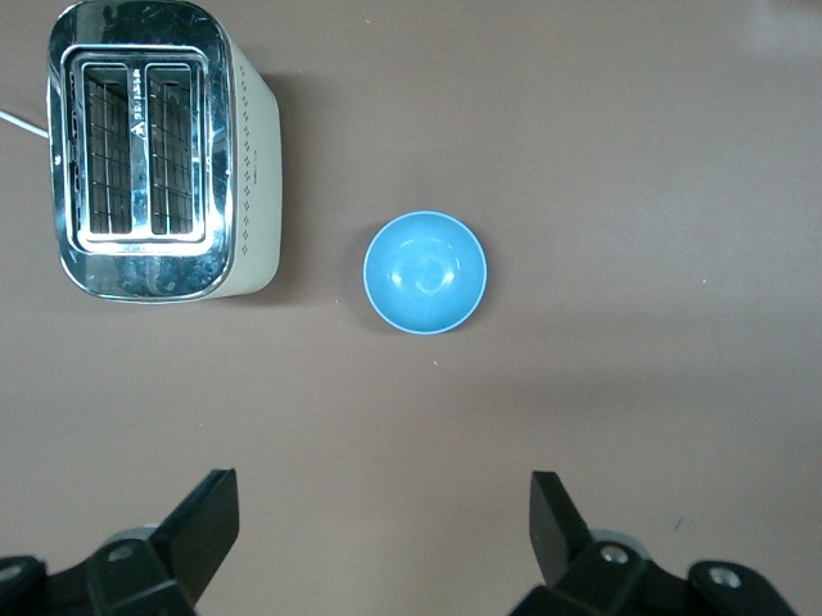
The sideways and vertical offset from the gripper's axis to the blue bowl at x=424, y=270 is 2.1cm to the right and 7.6cm up.
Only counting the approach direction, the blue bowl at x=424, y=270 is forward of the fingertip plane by 42.5cm.
